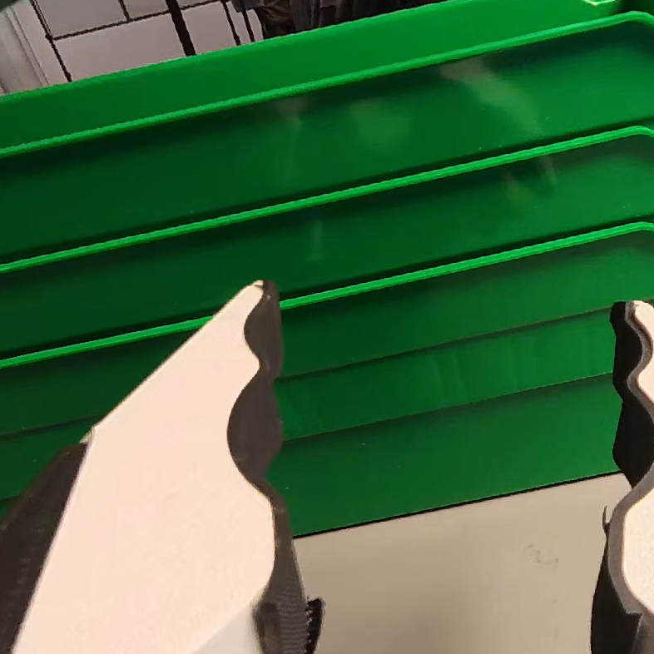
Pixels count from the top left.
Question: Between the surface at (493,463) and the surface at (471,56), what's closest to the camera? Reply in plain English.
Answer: Between the surface at (493,463) and the surface at (471,56), the one closer to the camera is the surface at (471,56).

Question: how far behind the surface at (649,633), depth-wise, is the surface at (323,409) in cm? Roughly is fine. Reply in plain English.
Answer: The distance from the camera to the surface at (323,409) exceeds that to the surface at (649,633) by 15 centimetres.

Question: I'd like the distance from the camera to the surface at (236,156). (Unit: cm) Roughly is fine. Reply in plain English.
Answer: The estimated depth of the surface at (236,156) from the camera is 17 centimetres.

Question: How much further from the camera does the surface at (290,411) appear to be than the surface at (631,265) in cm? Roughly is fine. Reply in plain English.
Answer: Taking the surface at (631,265) as the reference, the surface at (290,411) is farther away by 4 centimetres.

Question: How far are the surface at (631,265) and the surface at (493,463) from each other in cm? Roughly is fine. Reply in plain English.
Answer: A straight line from the surface at (631,265) to the surface at (493,463) would be 9 centimetres long.

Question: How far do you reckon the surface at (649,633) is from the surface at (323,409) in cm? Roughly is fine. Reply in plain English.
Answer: In the real scene, the surface at (649,633) and the surface at (323,409) are separated by 15 centimetres, point to point.

